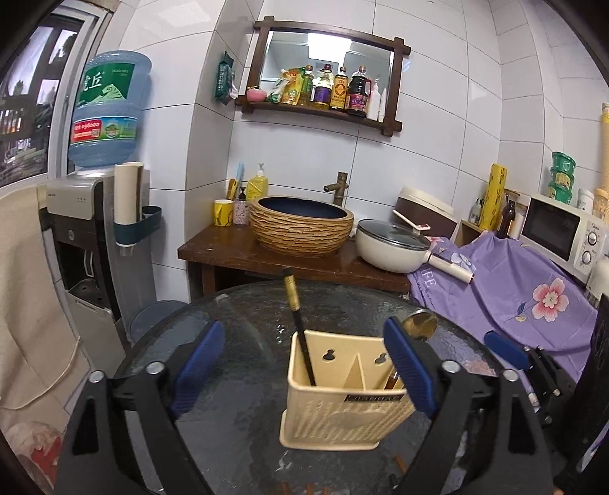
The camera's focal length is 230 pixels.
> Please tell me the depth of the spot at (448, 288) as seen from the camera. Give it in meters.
0.695 meters.
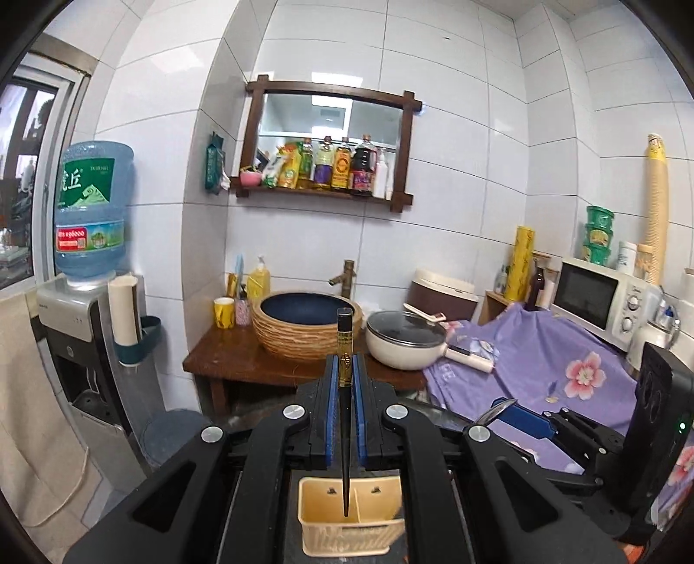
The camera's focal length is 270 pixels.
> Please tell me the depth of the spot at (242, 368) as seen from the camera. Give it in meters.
0.745 meters.
